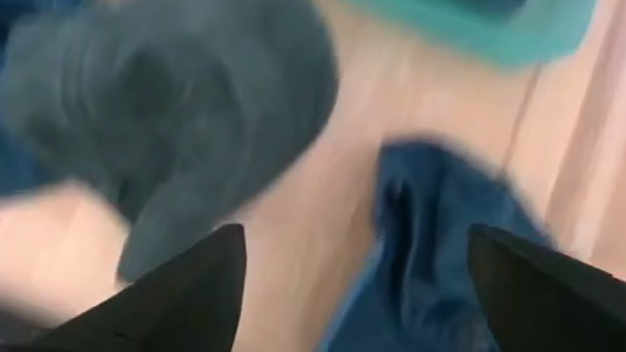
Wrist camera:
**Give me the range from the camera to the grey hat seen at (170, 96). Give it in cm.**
That's 26.9 centimeters.

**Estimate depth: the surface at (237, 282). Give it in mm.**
The depth is 100 millimeters.

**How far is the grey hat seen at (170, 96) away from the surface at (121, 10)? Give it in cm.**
Roughly 6.9 centimeters in a straight line.

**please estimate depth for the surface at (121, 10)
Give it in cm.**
The surface at (121, 10) sits about 28.4 centimeters away.

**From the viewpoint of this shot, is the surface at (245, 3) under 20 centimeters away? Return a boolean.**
false

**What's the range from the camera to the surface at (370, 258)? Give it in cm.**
Roughly 35.3 centimeters.

